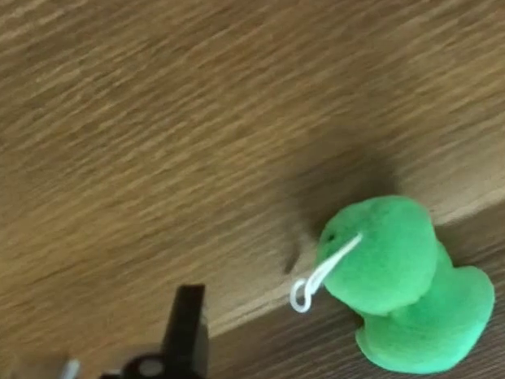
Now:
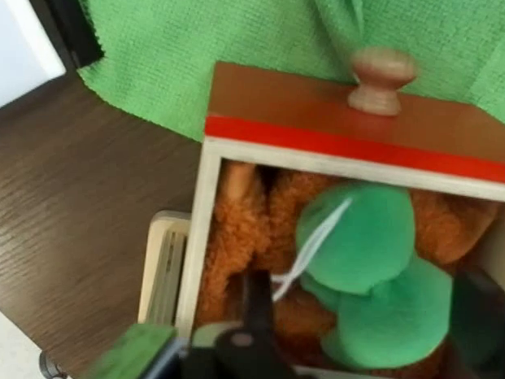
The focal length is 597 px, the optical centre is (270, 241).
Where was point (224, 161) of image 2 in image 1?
out of view
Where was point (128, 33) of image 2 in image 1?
out of view
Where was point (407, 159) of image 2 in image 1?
out of view
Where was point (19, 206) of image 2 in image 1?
out of view
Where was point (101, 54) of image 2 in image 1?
out of view
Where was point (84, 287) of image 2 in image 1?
out of view
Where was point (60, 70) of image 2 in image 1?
out of view
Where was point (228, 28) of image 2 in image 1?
out of view
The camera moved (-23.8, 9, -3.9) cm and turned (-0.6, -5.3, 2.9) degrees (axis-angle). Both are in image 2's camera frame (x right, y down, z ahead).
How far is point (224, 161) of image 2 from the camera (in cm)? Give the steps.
Match in image 1: out of view, so can't triangulate
Depth ≈ 17.7 cm
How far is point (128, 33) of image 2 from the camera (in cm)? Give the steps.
Match in image 1: out of view, so can't triangulate
Depth ≈ 24.2 cm
